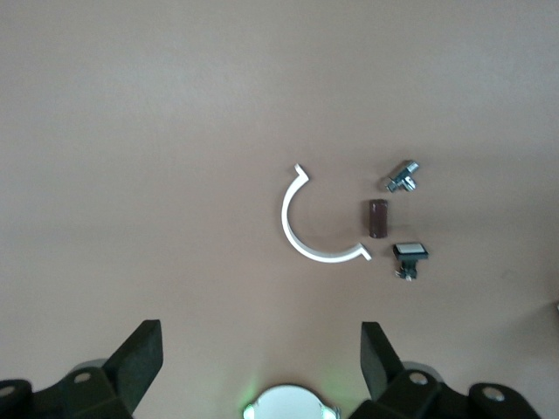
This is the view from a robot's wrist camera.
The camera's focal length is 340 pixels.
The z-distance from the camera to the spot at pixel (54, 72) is 21.0 in.
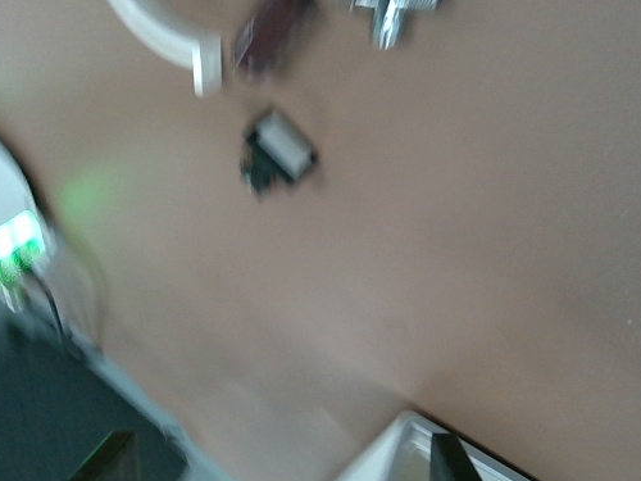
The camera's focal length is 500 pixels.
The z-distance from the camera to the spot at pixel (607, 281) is 12.7 in.
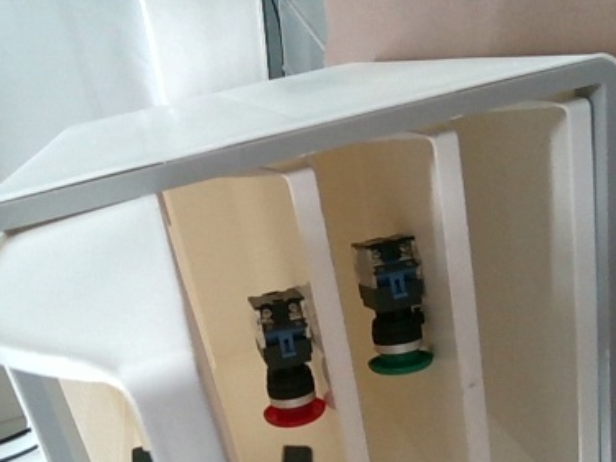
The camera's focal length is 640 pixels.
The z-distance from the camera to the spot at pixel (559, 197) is 12.7 in.
